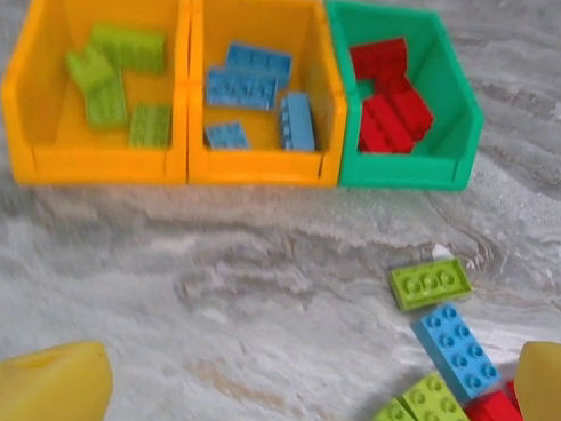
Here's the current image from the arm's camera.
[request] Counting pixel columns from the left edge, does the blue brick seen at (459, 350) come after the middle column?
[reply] yes
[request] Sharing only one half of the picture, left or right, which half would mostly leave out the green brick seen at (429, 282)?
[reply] left
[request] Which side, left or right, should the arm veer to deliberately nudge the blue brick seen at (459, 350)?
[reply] right
